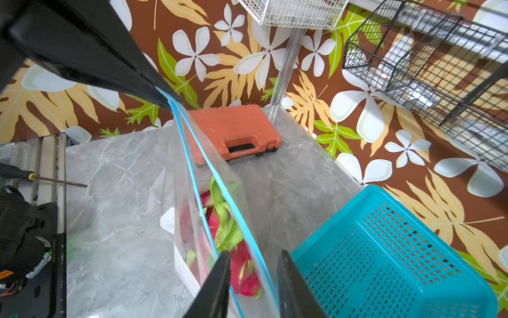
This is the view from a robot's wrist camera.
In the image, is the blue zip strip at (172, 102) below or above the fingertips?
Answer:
Above
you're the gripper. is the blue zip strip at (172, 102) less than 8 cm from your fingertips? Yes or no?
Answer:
No
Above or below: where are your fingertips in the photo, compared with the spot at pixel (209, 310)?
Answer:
Above
